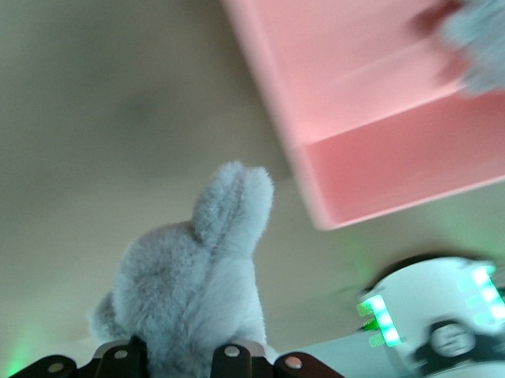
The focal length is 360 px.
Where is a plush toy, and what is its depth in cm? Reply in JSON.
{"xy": [184, 294], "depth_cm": 12.6}
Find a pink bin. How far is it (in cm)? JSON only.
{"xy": [381, 133], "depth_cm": 33.7}
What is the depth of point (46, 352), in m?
0.74
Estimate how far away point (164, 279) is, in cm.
12.9
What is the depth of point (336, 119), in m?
0.34
